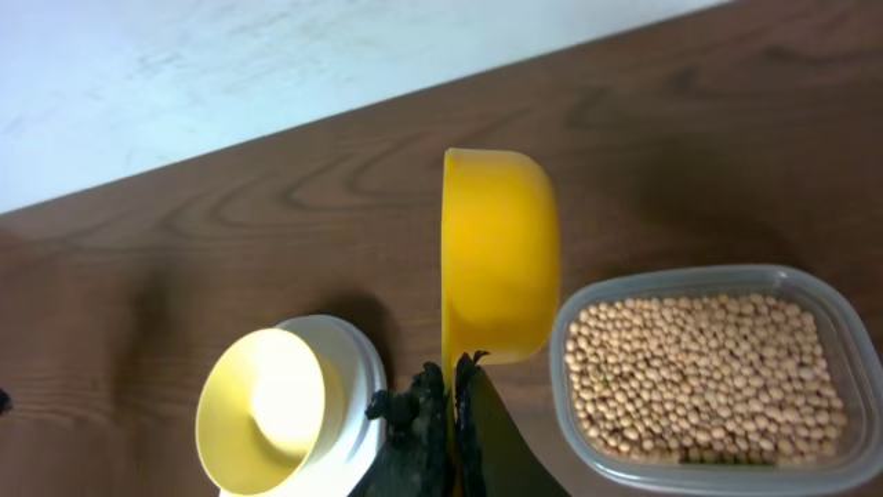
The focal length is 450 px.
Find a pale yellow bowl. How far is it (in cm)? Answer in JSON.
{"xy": [271, 399], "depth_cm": 37.6}
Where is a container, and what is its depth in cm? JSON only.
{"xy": [838, 474], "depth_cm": 21.4}
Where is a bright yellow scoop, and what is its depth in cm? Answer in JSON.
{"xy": [501, 254], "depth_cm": 10.1}
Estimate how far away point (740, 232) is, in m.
0.334
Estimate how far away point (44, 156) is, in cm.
63.0
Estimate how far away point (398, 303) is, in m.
0.416
